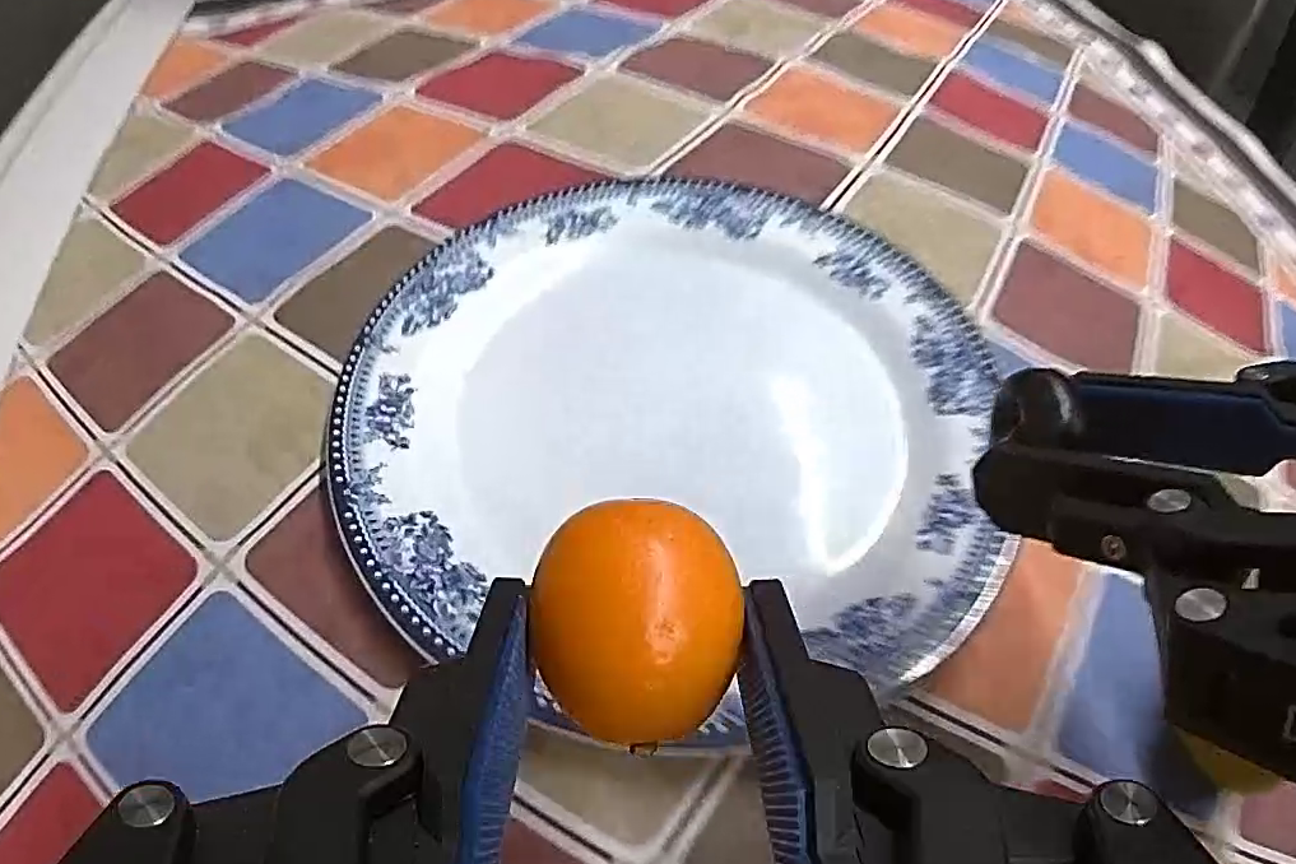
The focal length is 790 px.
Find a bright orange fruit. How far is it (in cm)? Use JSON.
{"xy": [632, 586], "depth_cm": 10.8}
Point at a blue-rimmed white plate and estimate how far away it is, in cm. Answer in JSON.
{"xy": [724, 351], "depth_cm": 26.3}
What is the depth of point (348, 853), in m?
0.061
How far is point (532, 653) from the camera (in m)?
0.115
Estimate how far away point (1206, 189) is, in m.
0.371
